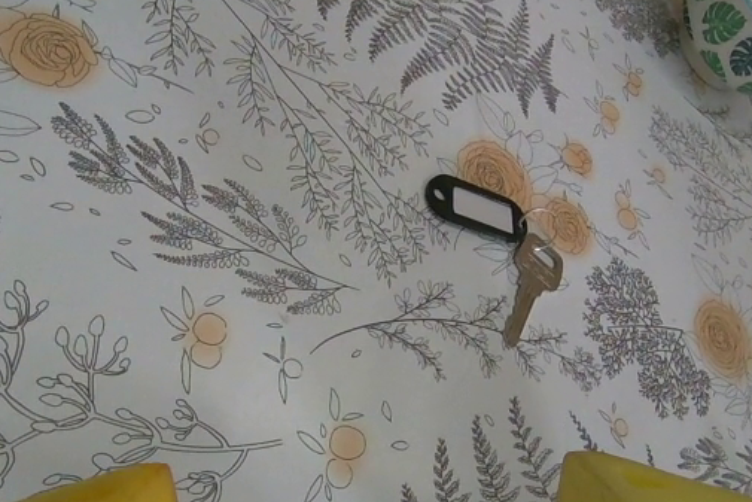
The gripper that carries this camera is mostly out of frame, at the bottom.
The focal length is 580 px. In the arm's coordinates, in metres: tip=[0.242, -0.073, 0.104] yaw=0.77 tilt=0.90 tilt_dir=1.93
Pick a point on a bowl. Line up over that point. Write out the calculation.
Bowl: pixel (746, 27)
Where the gripper would land: (226, 486)
Error right in the picture ≈ 0.240 m
Error up in the picture ≈ 0.219 m
Picture right, in the arm's axes = (cos(yaw), sin(yaw)) = (cos(0.77), sin(0.77)) = (0.718, 0.696)
Picture up, in the arm's axes = (-sin(yaw), cos(yaw)) = (-0.696, 0.718)
Move = error right × picture right + error up × picture up = 0.240 × (0.718, 0.696) + 0.219 × (-0.696, 0.718) = (0.020, 0.324) m
Goal = tip + move = (0.242, -0.073) + (0.020, 0.324) = (0.262, 0.251) m
Distance to move = √(0.020² + 0.324²) = 0.325 m
Lined up already (within 0.02 m)? 0.325 ≥ 0.02, so no
